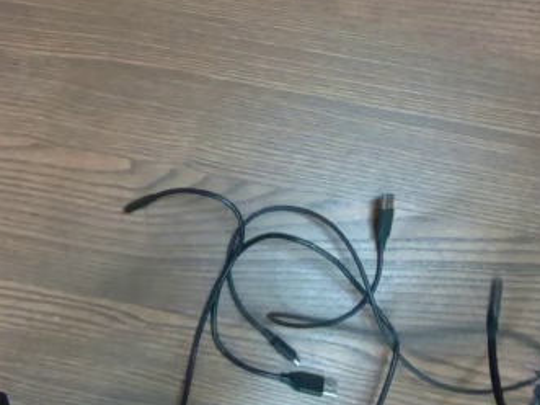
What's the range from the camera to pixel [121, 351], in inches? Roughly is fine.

About 17 inches

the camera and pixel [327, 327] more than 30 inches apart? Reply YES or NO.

NO

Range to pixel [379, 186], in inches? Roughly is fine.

About 19 inches

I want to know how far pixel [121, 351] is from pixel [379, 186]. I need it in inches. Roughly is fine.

About 11 inches

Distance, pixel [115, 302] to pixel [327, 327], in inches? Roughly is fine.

About 7 inches

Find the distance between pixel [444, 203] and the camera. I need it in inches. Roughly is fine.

About 19 inches

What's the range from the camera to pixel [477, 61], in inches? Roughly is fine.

About 20 inches

